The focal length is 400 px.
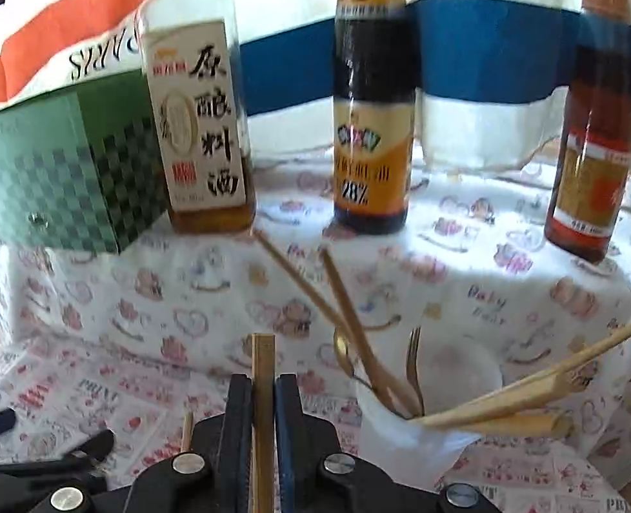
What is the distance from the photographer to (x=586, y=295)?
245mm

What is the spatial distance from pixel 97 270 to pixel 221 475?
1.034 feet

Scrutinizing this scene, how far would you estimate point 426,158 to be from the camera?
252mm

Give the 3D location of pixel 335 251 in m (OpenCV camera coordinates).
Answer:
(0.014, -0.003, 0.280)

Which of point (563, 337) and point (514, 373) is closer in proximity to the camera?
point (563, 337)

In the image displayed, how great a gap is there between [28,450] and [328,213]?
350 millimetres

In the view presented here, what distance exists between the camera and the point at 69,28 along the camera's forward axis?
0.957 feet

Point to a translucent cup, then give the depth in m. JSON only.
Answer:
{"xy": [391, 449], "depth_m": 0.223}

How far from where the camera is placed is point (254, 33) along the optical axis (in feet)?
0.886

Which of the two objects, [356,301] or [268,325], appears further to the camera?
[268,325]

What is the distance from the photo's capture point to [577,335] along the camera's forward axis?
261mm

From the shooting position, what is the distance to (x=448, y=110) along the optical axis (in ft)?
0.722

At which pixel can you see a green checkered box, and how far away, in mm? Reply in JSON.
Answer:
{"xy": [62, 165], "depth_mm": 247}

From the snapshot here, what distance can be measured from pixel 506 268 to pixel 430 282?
5.9 cm

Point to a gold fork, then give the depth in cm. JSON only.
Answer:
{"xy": [412, 365], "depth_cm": 27.3}

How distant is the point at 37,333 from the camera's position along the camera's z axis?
0.404 metres

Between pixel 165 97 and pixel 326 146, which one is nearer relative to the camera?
pixel 165 97

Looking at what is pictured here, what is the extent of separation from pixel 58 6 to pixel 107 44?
0.070m

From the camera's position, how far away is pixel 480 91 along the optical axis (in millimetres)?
204

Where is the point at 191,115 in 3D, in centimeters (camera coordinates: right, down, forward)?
(-8.3, -9.9, 25.5)
